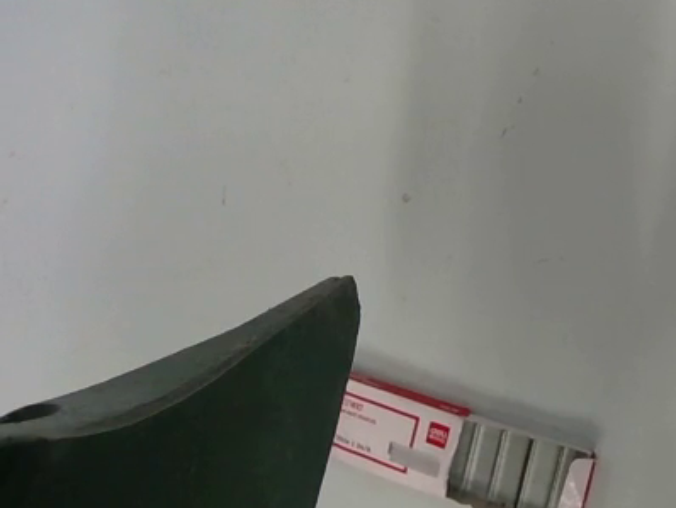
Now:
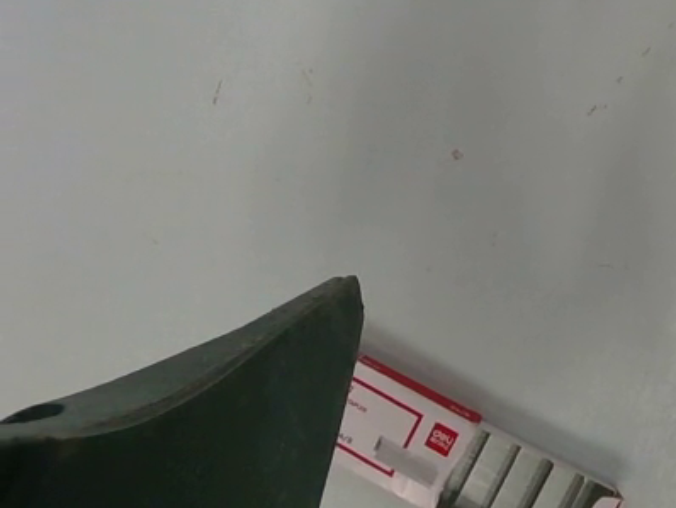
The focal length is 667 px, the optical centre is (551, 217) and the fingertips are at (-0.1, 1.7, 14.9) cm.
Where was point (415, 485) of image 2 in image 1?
[424, 477]
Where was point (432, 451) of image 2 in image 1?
[432, 446]
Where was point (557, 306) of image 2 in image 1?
[511, 305]
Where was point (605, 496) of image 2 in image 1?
[579, 458]
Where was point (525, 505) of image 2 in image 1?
[519, 478]
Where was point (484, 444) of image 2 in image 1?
[475, 432]
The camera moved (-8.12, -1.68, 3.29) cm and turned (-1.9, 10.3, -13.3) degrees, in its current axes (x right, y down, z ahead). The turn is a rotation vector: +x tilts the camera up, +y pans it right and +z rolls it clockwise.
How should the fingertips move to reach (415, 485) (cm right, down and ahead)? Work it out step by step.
Match in image 1: (424, 477)
Lens distortion: small
Without the rotation = (424, 477) rotated by (1.9, -10.3, 13.3) degrees = (239, 415)
Disparity in x = 239 − 415 = -176 px
Pixels from centre = 239 − 551 = -312 px
Depth = (focal length × move right − pixels from centre × move ahead) ÷ disparity = (667 × (-8.12) − (-312) × 3.29) ÷ (-176) = (-5416.04 − (-1026.48)) ÷ (-176) = -4389.56 ÷ (-176) = 24.9 cm
Right of the camera = (x − centre x) × depth ÷ focal length = (415 − 551) × 24.9 ÷ 667 = -5.1 cm
Down from the camera = (y − centre y) × depth ÷ focal length = (485 − 217) × 24.9 ÷ 667 = 10.0 cm
From the fingertips = (right, down, depth) − fingertips = (-5.1, 10.0, 24.9) − (-0.1, 1.7, 14.9) = (-5.0, 8.3, 10.0) cm
If I closed now, would that point be between the fingertips? no
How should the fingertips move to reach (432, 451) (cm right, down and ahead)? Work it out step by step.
Match in image 1: (432, 446)
Lens distortion: small
Without the rotation = (432, 446) rotated by (1.9, -10.3, 13.3) degrees = (255, 385)
Disparity in x = 255 − 432 = -177 px
Pixels from centre = 255 − 551 = -296 px
Depth = (focal length × move right − pixels from centre × move ahead) ÷ disparity = (667 × (-8.12) − (-296) × 3.29) ÷ (-177) = (-5416.04 − (-973.84)) ÷ (-177) = -4442.2 ÷ (-177) = 25.1 cm
Right of the camera = (x − centre x) × depth ÷ focal length = (432 − 551) × 25.1 ÷ 667 = -4.5 cm
Down from the camera = (y − centre y) × depth ÷ focal length = (451 − 217) × 25.1 ÷ 667 = 8.8 cm
From the fingertips = (right, down, depth) − fingertips = (-4.5, 8.8, 25.1) − (-0.1, 1.7, 14.9) = (-4.4, 7.1, 10.2) cm
If I closed now, would that point be between the fingertips? no
